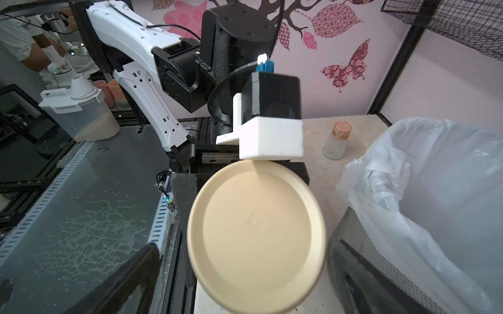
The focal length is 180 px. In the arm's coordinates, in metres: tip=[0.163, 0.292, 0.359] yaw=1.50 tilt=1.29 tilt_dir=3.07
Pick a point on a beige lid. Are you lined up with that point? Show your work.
Beige lid: pixel (257, 230)
Spot straight below the gripper: (246, 251)
Error right in the picture ≈ 0.005 m
Error up in the picture ≈ 0.009 m
Picture right, in the arm's axes = (cos(yaw), sin(yaw)) = (cos(1.50), sin(1.50)) = (0.071, 0.997)
Picture up, in the arm's axes = (-sin(yaw), cos(yaw)) = (-0.997, 0.071)
Move = error right · picture right + error up · picture up = 0.005 · (0.071, 0.997) + 0.009 · (-0.997, 0.071) = (-0.009, 0.006) m
Goal = tip + move = (0.163, 0.292) + (-0.009, 0.006) = (0.154, 0.298) m
Length of the move = √((-0.009)² + 0.006²) = 0.011 m
Lined up (within 0.02 m)? 0.011 < 0.02, so yes
